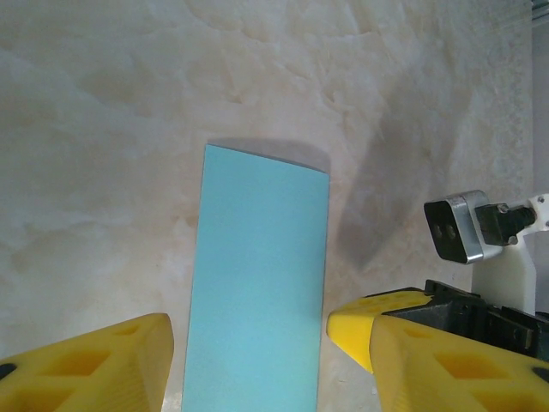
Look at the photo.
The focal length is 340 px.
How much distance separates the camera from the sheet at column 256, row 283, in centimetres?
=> 20.5 centimetres
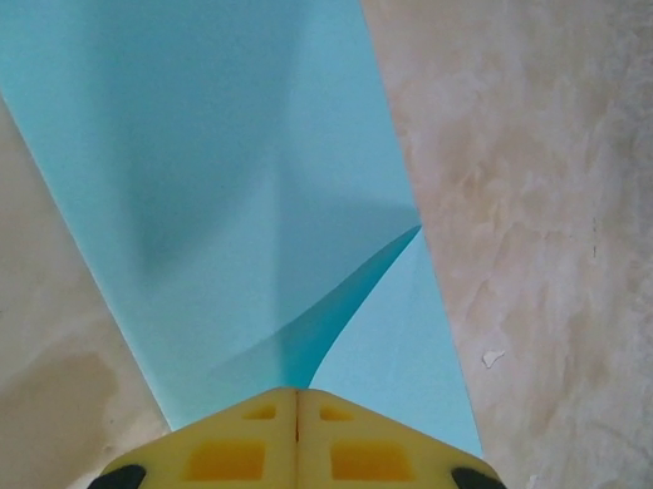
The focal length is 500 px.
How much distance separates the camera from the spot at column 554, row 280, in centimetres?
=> 23.3 centimetres
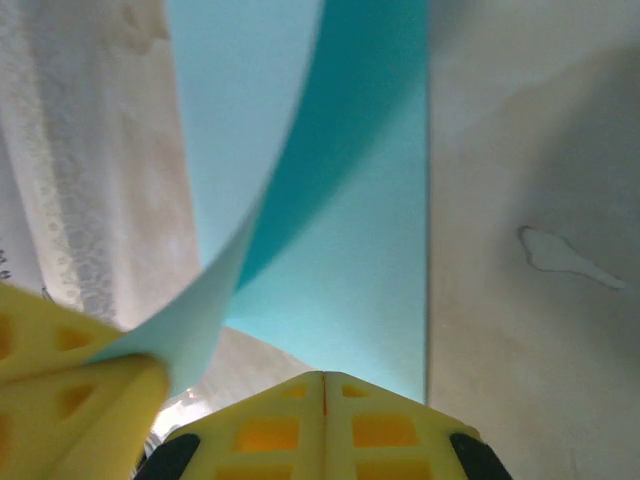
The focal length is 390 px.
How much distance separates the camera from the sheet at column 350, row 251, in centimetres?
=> 10.0 centimetres
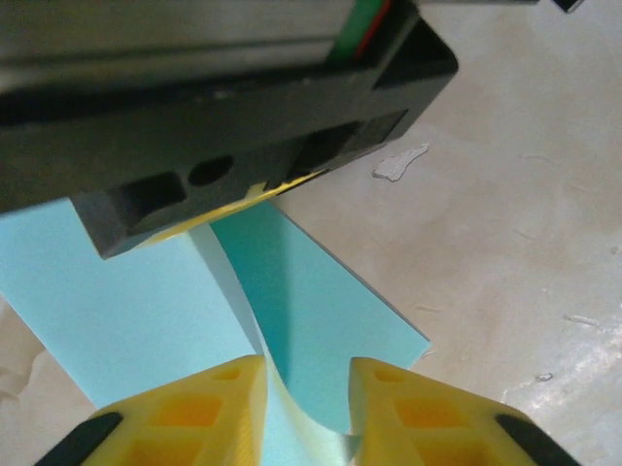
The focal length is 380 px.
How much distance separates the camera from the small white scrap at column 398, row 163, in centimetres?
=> 11.2 centimetres
